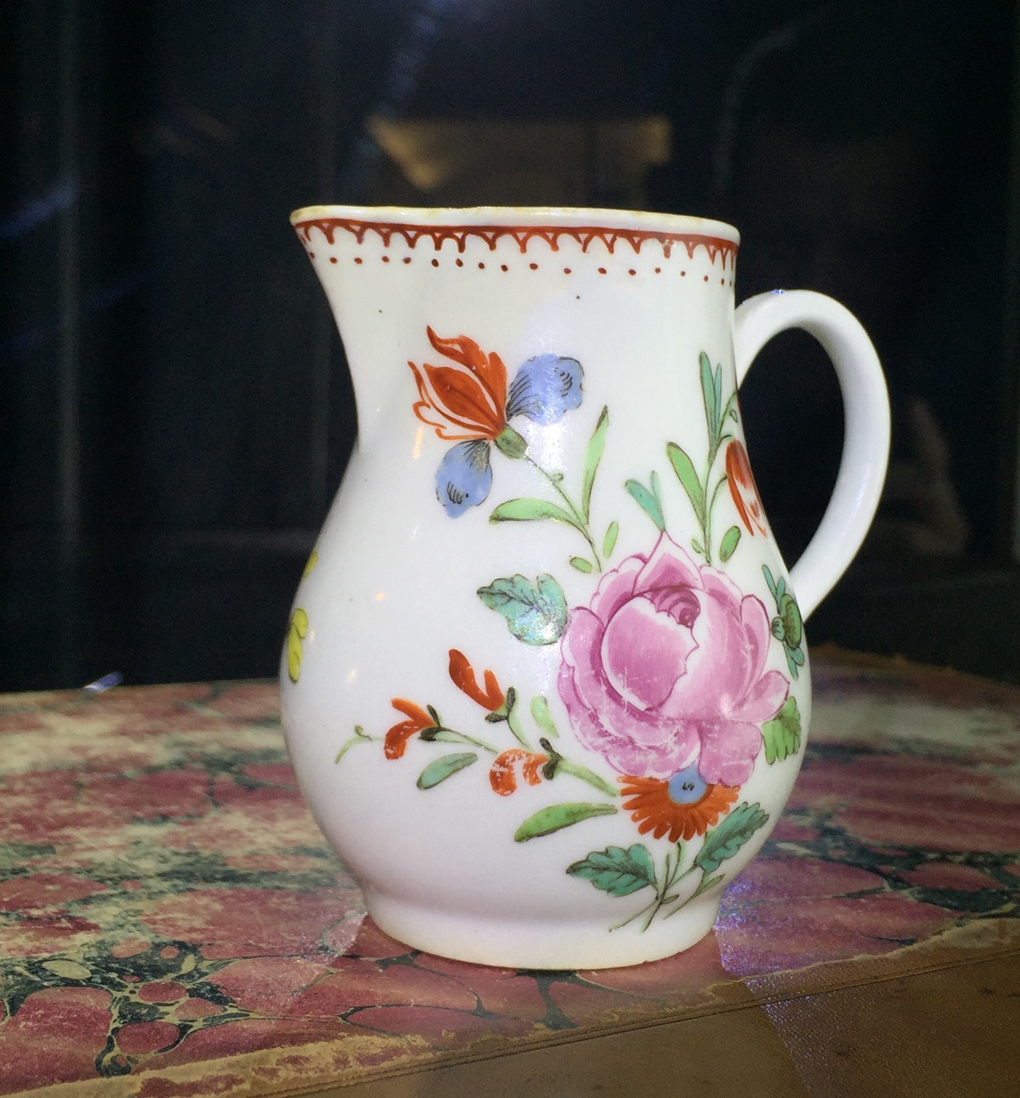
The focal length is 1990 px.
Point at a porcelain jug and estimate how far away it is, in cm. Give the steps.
Location: (556, 580)
Edge pixels: (539, 964), (572, 212)
Span in pixels = √((572 − 539)² + (964 − 212)²) = 753 px
True span ≈ 9.1 cm
Distance = focal length × true span / span in pixels = 1990 × 9.1 / 753 = 24.0 cm
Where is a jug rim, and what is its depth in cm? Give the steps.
Location: (520, 218)
Edge pixels: (293, 212), (738, 232)
Span in pixels = √((738 − 293)² + (232 − 212)²) = 445 px
True span ≈ 5.4 cm
Distance = focal length × true span / span in pixels = 1990 × 5.4 / 445 = 24.1 cm
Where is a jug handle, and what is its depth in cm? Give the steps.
Location: (856, 428)
Edge pixels: (808, 290), (834, 584)
Span in pixels = √((834 − 808)² + (584 − 290)²) = 295 px
True span ≈ 4.0 cm
Distance = focal length × true span / span in pixels = 1990 × 4.0 / 295 = 27.0 cm
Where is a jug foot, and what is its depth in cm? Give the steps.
Location: (539, 934)
Edge pixels: (378, 925), (701, 938)
Span in pixels = √((701 − 378)² + (938 − 925)²) = 323 px
True span ≈ 4.0 cm
Distance = focal length × true span / span in pixels = 1990 × 4.0 / 323 = 24.6 cm
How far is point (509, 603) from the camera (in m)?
0.236
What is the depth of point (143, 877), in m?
0.275
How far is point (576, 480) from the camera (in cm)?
23.9
